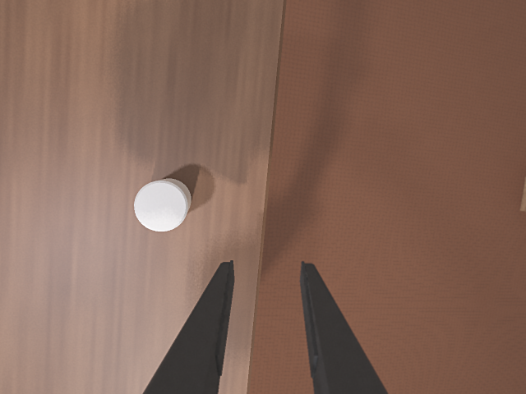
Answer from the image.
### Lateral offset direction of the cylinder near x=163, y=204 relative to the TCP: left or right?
left

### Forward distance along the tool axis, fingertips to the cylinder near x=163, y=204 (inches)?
0.7 in

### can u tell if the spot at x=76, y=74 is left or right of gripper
left

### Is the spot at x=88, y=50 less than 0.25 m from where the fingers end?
yep

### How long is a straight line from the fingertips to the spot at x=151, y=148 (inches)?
3.1 in

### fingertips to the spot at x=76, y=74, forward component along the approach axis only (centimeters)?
5.8 cm

